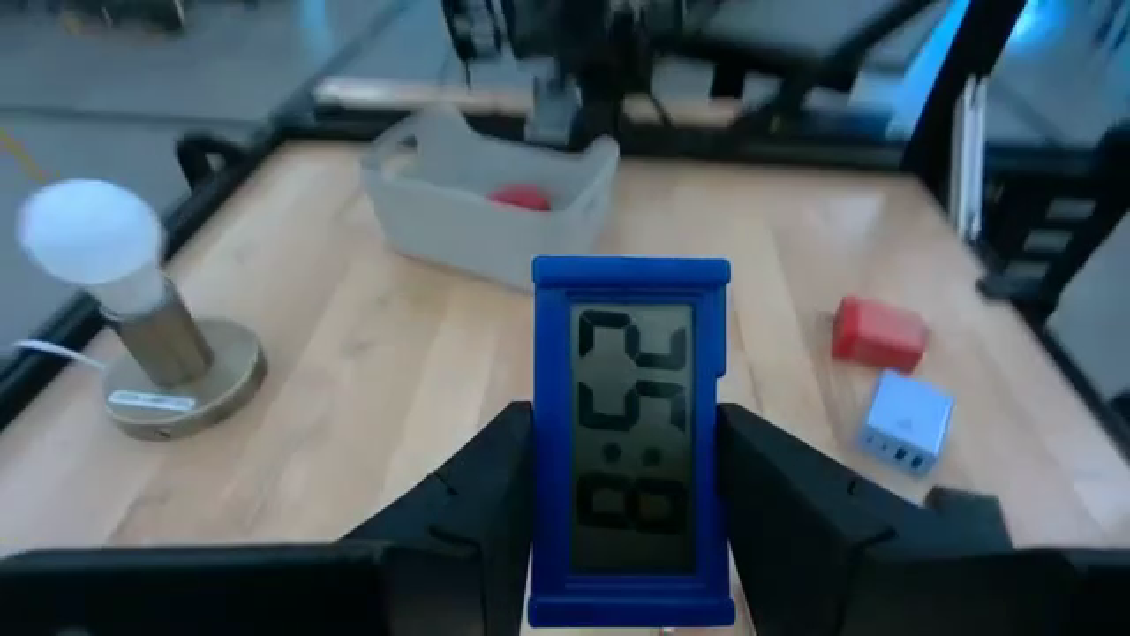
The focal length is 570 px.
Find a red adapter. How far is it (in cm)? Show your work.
Location: (880, 333)
Opposite edges: (873, 364), (886, 305)
Size in pixels = sqrt((886 - 873)^2 + (364 - 305)^2) = 60 px
Real size: about 4.7 cm
Depth = focal length * real size / size in pixels = 570 * 4.7 / 60 = 44.6 cm
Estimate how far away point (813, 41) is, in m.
0.77
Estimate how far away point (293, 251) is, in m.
0.52
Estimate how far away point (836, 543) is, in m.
0.06
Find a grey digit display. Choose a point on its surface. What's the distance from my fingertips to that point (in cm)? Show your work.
Where the fingertips would meet: pixel (622, 423), depth: about 11.0 cm
Grey digit display: pixel (632, 338), depth: about 9.9 cm
Forward = object depth - fingertip depth = 9.9 - 11.0 = -1.1 cm
Right of the fingertips: about 0.1 cm
Down from the fingertips: about -1.7 cm
Straight-line distance = sqrt(forward^2 + right^2 + down^2) = sqrt((-1.1)^2 + 0.1^2 + (-1.7)^2) = 2.0 cm
